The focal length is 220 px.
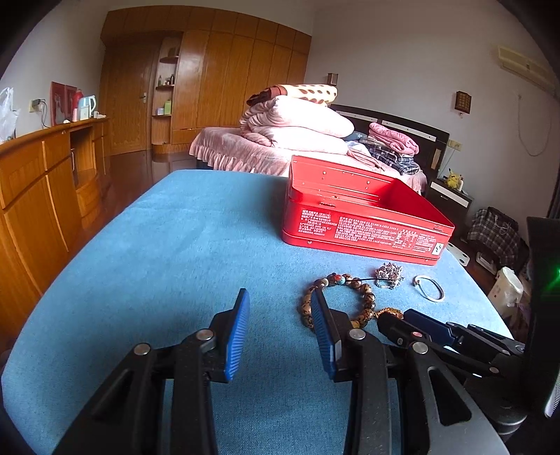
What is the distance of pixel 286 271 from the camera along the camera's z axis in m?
0.217

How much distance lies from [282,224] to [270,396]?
20.1 centimetres

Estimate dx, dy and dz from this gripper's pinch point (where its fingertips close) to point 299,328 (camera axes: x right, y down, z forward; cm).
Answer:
(1.6, 3.7, 2.9)

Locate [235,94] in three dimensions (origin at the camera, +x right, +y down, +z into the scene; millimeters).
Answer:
(-720, -2311, 2843)

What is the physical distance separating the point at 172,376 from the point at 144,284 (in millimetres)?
135

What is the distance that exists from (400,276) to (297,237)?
0.134 meters

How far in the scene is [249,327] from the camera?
0.155 meters

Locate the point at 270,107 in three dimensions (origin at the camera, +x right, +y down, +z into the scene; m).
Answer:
(-0.053, -0.730, 1.038)

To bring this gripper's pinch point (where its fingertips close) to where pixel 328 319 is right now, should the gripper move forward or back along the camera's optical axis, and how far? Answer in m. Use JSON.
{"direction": "back", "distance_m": 0.042}

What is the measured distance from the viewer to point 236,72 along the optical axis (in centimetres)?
261.8

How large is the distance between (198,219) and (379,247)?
0.242 metres

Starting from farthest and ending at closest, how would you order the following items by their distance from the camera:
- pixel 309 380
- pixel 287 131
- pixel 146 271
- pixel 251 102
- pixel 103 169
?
pixel 103 169, pixel 251 102, pixel 287 131, pixel 146 271, pixel 309 380

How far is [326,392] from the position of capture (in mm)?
115

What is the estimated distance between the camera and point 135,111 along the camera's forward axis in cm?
248.2

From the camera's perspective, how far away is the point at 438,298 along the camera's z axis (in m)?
0.205

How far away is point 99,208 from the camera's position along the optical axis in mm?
1197

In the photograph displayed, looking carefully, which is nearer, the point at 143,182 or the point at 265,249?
the point at 265,249

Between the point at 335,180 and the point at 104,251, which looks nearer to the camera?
the point at 104,251

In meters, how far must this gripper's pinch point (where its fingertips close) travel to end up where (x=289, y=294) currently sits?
0.063

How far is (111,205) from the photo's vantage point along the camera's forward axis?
1334mm

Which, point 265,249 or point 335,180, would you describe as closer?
point 265,249

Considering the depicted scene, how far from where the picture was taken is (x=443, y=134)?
5.547 feet

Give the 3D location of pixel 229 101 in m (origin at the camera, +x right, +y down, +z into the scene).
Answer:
(-0.805, -2.187, 2.868)

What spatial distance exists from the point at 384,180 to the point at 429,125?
2407 mm

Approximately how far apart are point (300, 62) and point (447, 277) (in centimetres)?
429.2

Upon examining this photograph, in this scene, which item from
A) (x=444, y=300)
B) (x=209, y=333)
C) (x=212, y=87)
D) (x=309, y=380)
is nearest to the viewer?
(x=209, y=333)

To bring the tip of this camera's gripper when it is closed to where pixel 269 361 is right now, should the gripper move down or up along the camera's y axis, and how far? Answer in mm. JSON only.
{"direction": "down", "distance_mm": 51}
